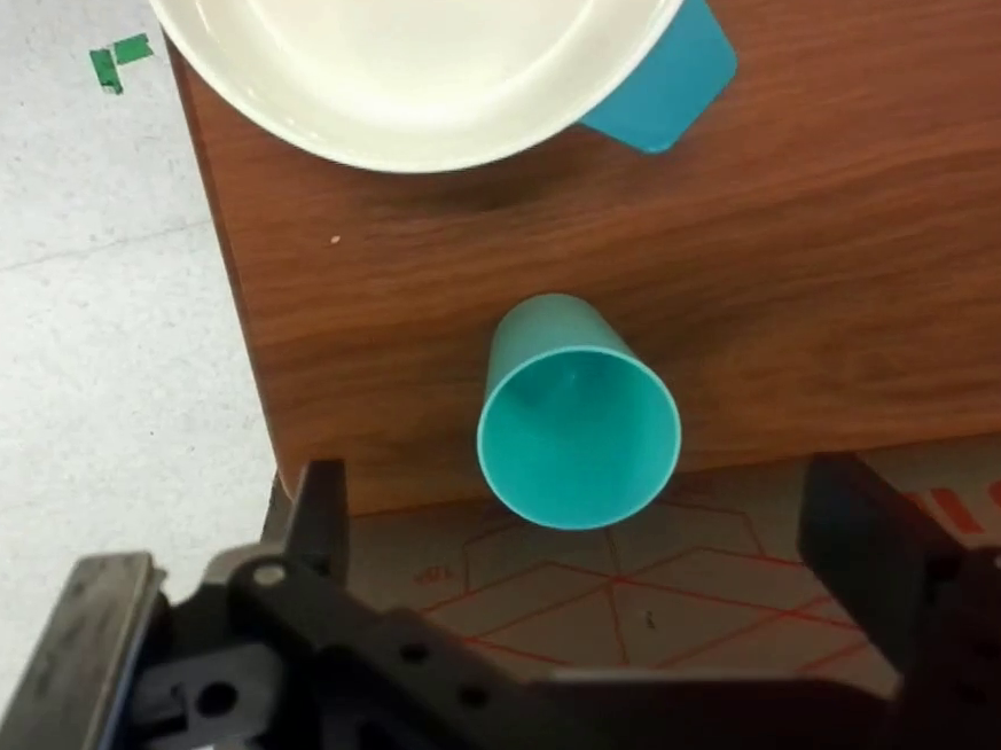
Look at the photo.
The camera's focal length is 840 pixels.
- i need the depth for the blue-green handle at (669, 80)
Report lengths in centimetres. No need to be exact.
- 19 centimetres
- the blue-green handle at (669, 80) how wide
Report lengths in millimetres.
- 18 millimetres
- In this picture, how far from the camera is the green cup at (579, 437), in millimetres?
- 249 millimetres
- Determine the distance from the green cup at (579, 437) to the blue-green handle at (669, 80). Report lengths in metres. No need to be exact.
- 0.10 metres
